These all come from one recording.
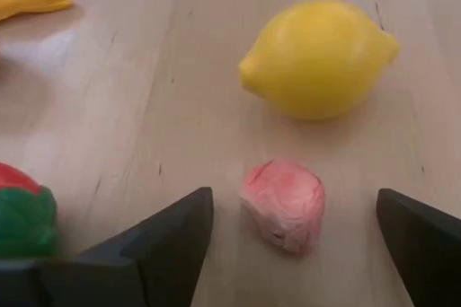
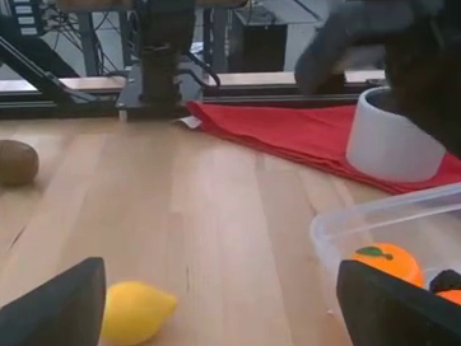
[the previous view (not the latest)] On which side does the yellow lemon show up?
right

